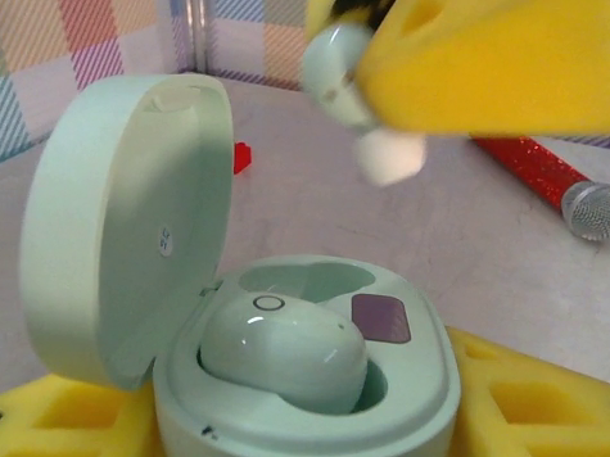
Input: If this photo were mirrored side-to-side, on which side of centre would the open mint charging case at (416, 392) be: right or left?
Output: left
Input: Would taping a card over the left half of the image leave the open mint charging case at (416, 392) mostly uncovered?
Output: yes
